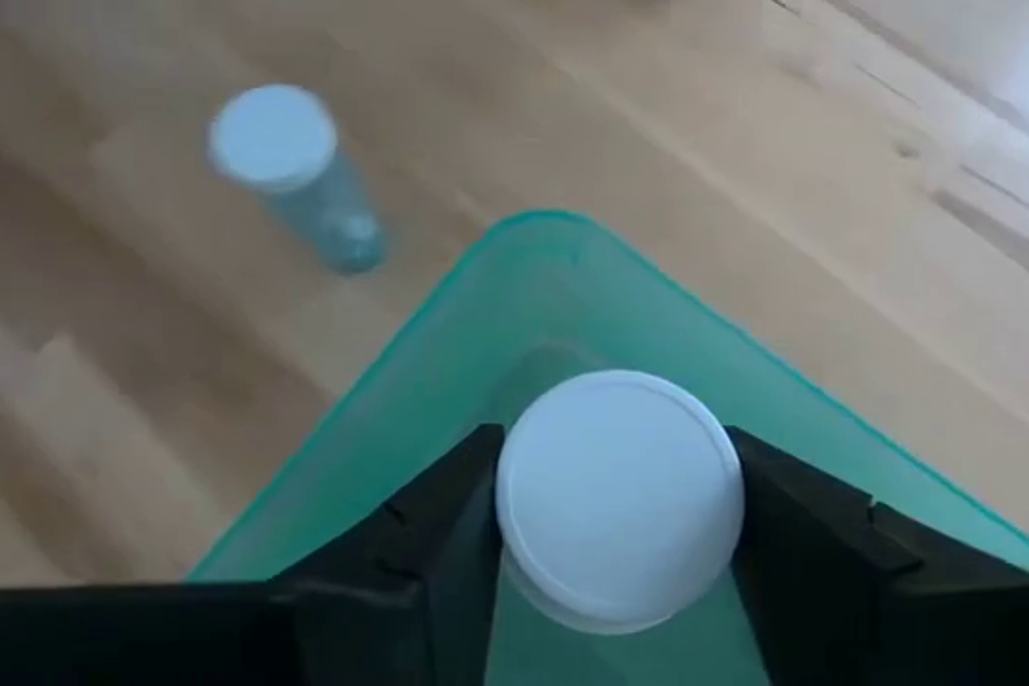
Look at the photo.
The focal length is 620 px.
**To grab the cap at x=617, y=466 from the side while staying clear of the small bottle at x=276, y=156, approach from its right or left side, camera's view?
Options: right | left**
right

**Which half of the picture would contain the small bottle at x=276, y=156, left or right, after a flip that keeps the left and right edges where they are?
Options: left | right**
left

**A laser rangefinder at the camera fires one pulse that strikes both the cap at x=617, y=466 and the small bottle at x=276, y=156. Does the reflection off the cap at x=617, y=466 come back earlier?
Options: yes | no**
yes

